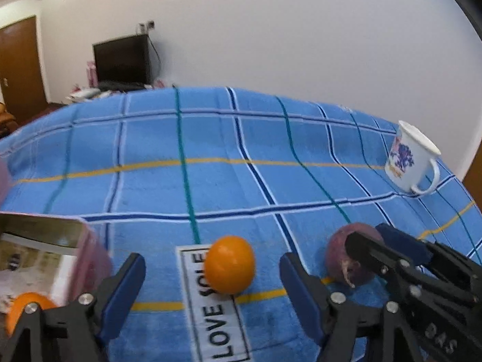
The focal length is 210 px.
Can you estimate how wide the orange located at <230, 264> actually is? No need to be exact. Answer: A gripper closing on the orange located at <230, 264> needs an opening of about 3 cm.
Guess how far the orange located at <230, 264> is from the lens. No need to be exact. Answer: The range from the camera to the orange located at <230, 264> is 12 cm.
